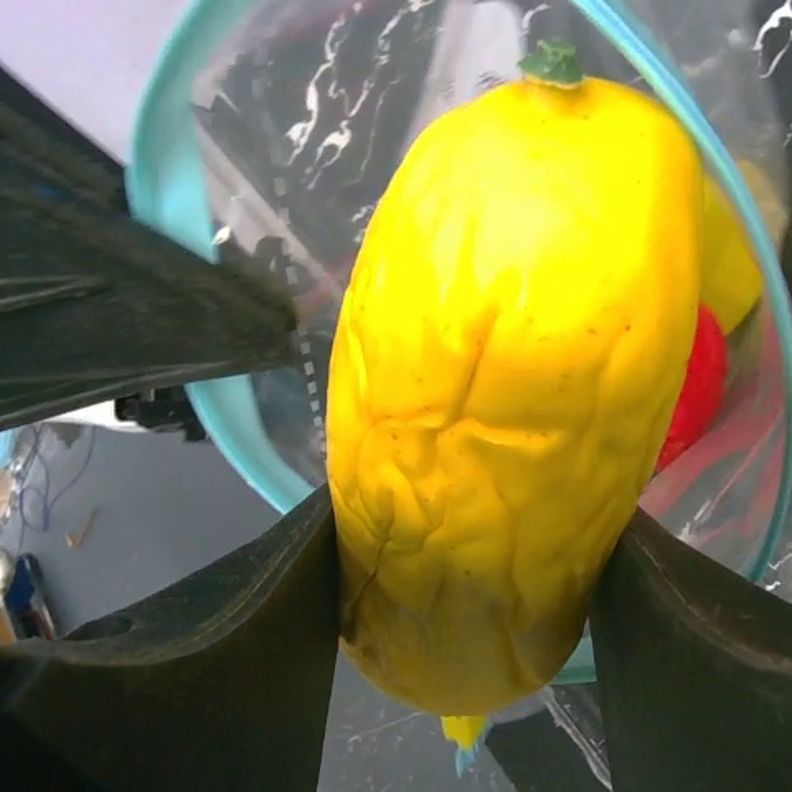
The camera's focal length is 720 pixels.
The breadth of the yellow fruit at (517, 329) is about 4.6 cm.
